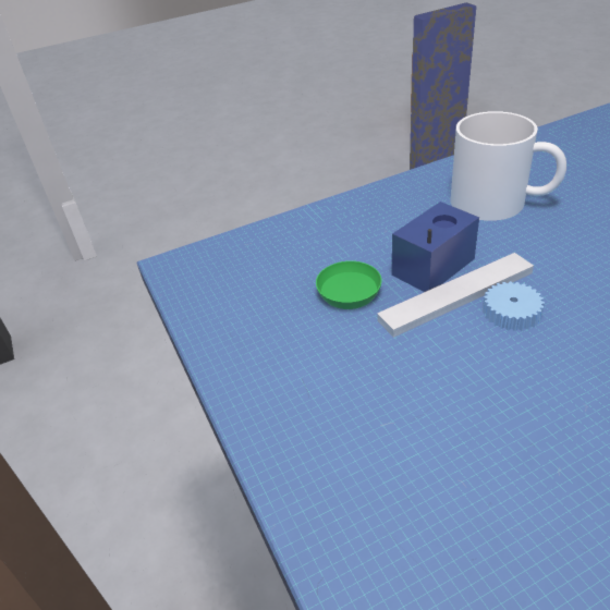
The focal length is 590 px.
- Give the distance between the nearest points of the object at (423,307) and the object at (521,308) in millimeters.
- ~6 mm
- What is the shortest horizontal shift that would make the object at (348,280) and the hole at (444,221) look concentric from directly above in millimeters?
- ~106 mm
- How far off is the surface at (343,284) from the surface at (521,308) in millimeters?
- ~173 mm
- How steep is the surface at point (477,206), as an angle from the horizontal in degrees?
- ~90 degrees
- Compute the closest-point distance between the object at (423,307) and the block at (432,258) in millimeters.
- ~4 mm
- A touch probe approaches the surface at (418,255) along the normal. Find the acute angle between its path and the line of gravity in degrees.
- ~90 degrees
